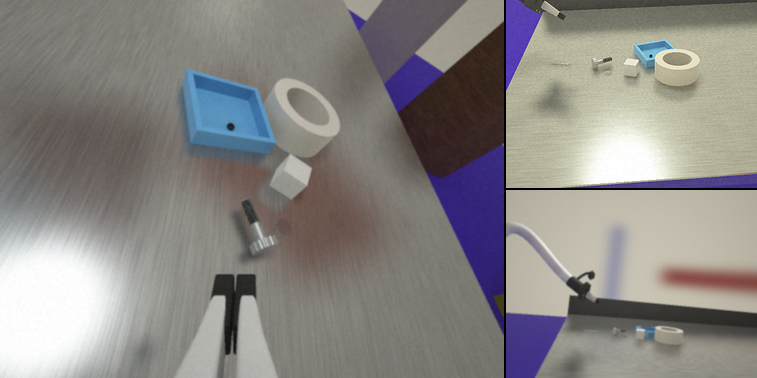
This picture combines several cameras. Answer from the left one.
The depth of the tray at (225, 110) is 37 centimetres.
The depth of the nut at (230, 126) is 36 centimetres.
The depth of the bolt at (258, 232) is 27 centimetres.
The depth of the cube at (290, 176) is 32 centimetres.
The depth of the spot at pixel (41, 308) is 18 centimetres.
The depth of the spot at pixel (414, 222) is 45 centimetres.
